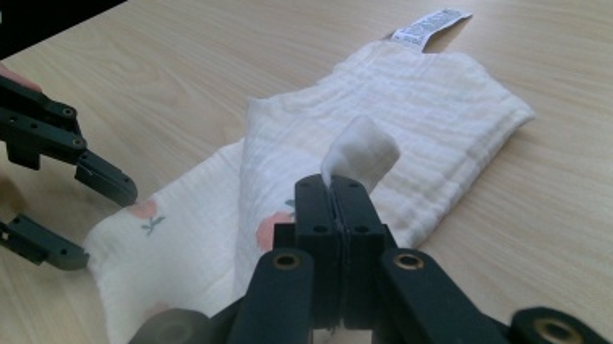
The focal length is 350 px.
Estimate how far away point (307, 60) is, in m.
0.309
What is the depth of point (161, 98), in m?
0.310
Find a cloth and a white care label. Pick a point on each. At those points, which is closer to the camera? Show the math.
Cloth: pixel (407, 103), depth ≈ 23.9 cm
White care label: pixel (412, 34), depth ≈ 29.7 cm
Compare the depths: 23.9 < 29.7
Answer: cloth
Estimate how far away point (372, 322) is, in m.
0.078
